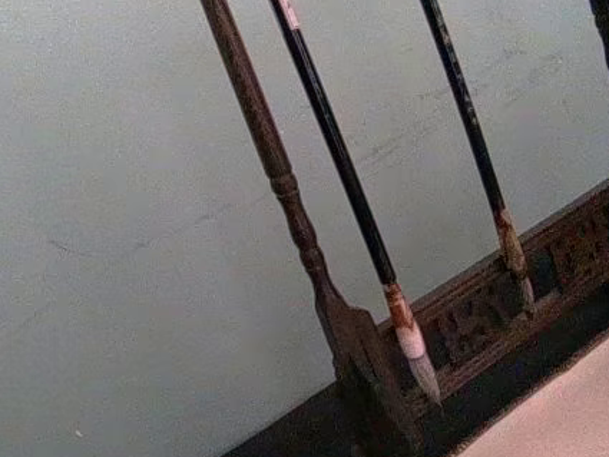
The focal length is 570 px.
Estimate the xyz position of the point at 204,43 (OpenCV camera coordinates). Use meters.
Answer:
(-0.074, -0.135, 0.404)

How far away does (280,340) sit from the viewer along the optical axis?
1.515 feet

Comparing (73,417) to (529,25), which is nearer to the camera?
(73,417)

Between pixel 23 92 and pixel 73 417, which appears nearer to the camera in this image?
pixel 23 92

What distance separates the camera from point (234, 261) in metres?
0.439

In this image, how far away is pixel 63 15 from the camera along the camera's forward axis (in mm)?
364

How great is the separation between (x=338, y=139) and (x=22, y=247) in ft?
0.779

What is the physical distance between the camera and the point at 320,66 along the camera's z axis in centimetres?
44.0

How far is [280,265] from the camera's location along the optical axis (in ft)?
1.492

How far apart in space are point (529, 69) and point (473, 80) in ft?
0.202

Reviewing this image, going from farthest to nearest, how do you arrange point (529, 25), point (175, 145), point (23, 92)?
point (529, 25)
point (175, 145)
point (23, 92)

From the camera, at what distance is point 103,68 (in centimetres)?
38.0

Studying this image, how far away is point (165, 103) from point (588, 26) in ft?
1.316

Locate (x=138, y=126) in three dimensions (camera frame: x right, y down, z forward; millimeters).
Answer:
(-119, -73, 395)

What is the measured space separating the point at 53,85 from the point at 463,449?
0.368 metres

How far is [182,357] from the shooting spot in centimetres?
43.4

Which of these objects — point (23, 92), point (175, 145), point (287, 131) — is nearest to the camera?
point (23, 92)

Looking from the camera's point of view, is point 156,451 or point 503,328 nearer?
point 503,328

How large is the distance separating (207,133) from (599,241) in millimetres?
285

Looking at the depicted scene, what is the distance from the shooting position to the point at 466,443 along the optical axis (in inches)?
15.41

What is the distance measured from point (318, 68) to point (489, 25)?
167mm

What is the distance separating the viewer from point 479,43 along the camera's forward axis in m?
0.493

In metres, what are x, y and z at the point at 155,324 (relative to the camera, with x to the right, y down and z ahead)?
(-0.113, 0.072, 0.422)
